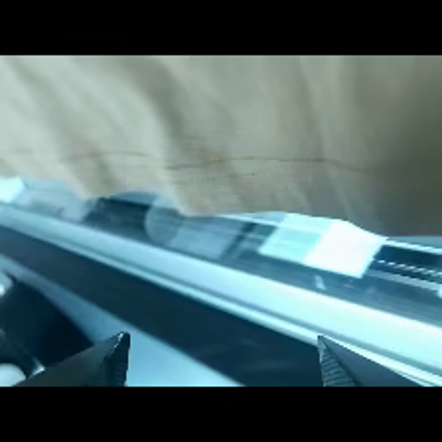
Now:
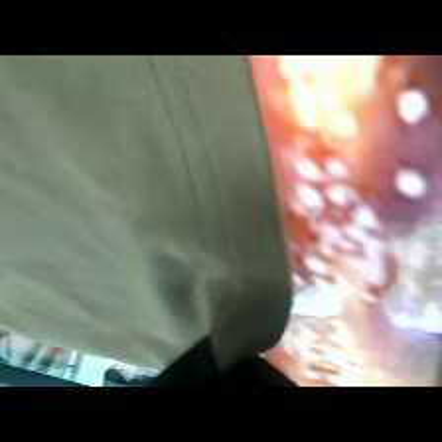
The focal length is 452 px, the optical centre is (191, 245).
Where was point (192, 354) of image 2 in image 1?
on the gripper
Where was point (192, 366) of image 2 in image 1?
on the gripper
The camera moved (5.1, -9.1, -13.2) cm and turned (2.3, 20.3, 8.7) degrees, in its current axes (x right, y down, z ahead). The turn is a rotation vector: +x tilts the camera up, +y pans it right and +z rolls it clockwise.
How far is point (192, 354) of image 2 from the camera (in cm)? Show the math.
Same point in image 1: it moves with the camera, so can't triangulate
Depth by eye ≈ 14.0 cm
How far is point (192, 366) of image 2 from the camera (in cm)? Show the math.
Same point in image 1: it moves with the camera, so can't triangulate
Depth by eye ≈ 12.9 cm
